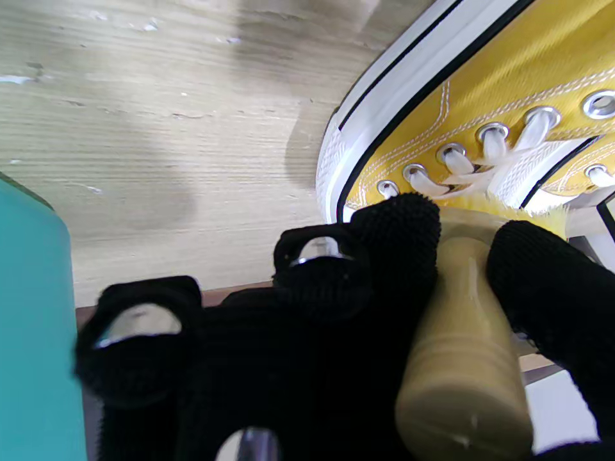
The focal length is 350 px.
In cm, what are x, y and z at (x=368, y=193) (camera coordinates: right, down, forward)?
(3.1, -1.9, 17.5)

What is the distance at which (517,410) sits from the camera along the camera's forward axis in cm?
6.8

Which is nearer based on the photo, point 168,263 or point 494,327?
point 494,327

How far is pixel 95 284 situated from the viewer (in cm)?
31.6

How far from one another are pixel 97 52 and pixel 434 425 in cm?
15.0

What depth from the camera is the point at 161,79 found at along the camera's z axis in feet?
0.45

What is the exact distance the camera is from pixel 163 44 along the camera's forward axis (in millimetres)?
124

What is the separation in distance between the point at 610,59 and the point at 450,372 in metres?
0.10

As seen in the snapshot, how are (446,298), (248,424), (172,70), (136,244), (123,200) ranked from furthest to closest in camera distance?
(136,244) → (123,200) → (172,70) → (446,298) → (248,424)

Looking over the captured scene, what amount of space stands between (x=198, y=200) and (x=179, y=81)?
9.7 cm

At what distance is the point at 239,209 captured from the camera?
0.25 metres

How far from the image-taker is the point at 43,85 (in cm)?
12.7

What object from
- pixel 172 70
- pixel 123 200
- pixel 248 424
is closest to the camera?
pixel 248 424

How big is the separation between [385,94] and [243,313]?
0.11 meters

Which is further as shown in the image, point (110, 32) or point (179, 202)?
point (179, 202)

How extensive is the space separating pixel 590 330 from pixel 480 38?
9.4cm

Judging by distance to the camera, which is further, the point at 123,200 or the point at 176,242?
the point at 176,242

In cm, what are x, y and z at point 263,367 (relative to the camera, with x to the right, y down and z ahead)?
(-0.9, 2.8, 7.3)

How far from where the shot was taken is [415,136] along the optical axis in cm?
14.2

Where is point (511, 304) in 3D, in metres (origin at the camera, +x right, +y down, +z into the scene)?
(0.057, 0.021, 0.096)

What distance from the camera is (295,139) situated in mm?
192

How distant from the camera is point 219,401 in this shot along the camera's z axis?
6.8cm

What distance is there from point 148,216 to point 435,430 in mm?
209
